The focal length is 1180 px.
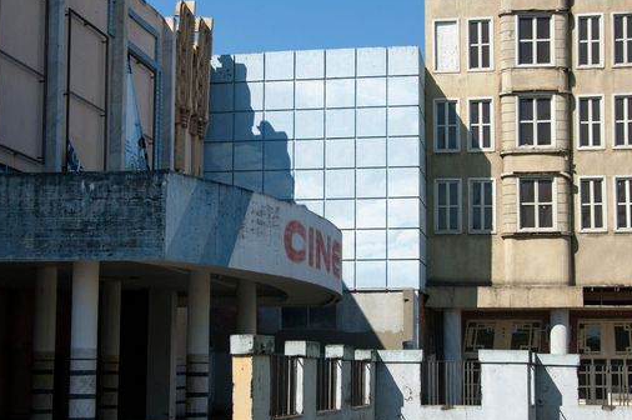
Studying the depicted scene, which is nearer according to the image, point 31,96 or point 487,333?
point 31,96

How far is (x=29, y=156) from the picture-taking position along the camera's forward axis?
95.3 feet

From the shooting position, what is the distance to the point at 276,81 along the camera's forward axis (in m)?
46.2

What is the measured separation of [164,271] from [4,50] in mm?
6966

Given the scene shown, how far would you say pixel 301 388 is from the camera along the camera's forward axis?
1538 centimetres

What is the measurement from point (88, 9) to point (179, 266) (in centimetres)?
901

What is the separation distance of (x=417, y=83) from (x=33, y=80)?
18.9m

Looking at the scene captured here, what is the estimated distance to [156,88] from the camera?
37946mm

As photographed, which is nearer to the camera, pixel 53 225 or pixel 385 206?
pixel 53 225

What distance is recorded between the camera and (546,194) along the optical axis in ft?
148

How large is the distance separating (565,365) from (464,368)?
2073mm

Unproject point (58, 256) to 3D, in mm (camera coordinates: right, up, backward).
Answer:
(-5388, -979, -24591)

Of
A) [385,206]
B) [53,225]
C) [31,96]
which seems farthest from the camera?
[385,206]

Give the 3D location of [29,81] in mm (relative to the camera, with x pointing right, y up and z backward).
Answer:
(-7096, 3168, -29213)

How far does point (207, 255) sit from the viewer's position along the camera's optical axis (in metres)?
25.3

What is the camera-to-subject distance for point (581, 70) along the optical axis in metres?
45.7

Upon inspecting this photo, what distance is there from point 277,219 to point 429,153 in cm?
1937

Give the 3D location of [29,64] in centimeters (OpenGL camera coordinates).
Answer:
(-708, 359, -2916)

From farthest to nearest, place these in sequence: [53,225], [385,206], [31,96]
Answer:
[385,206]
[31,96]
[53,225]

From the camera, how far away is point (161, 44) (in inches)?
1517

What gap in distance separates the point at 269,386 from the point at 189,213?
11492mm

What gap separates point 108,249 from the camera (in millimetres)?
24430
